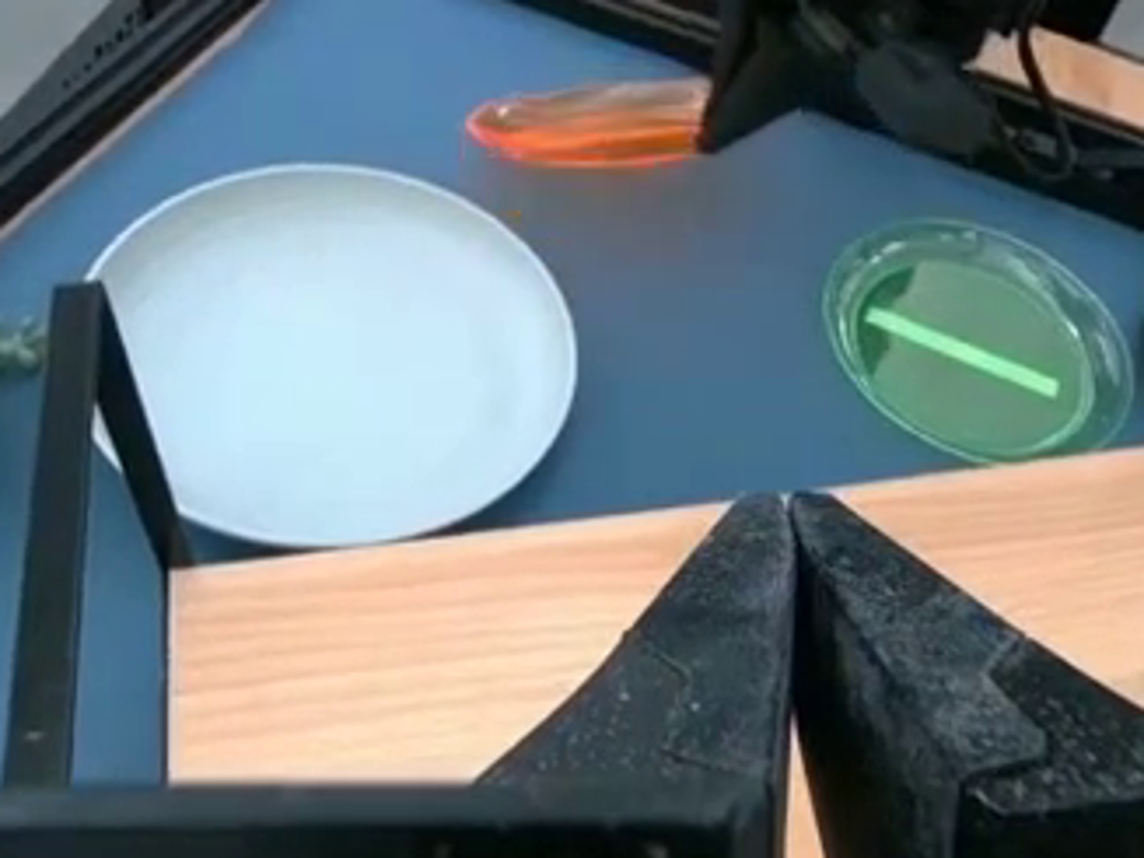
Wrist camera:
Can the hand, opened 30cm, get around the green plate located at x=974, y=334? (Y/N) Y
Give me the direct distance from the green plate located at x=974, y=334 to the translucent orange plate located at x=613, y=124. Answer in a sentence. That's roughly 21.8cm.
